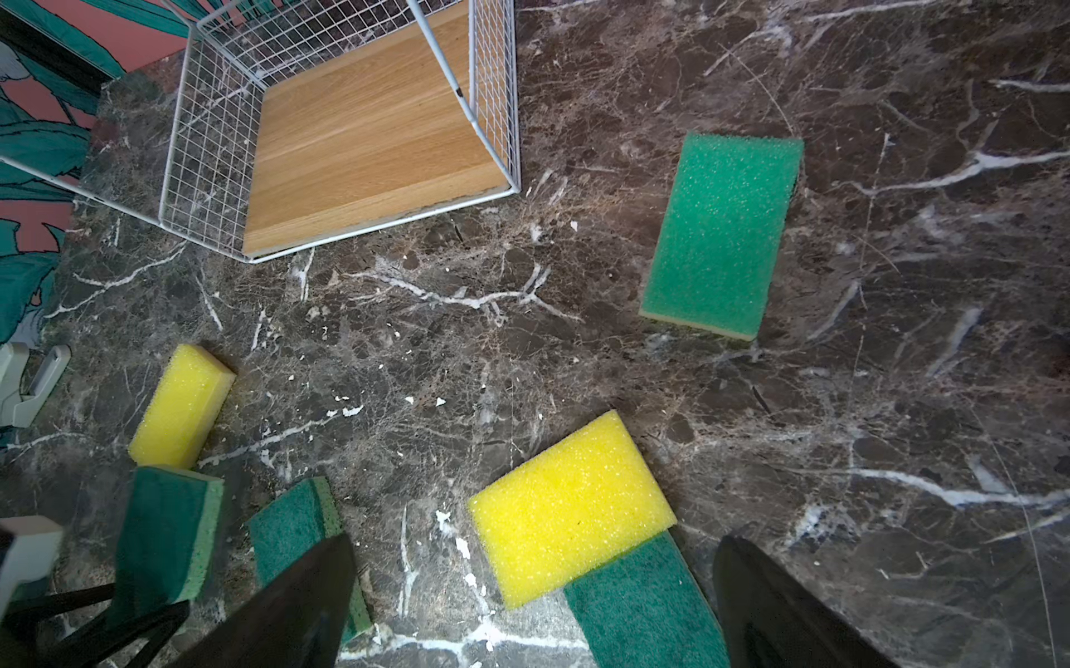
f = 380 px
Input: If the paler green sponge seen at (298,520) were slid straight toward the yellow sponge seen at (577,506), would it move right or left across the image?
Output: right
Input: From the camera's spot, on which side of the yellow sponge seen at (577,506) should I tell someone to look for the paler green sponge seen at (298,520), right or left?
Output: left
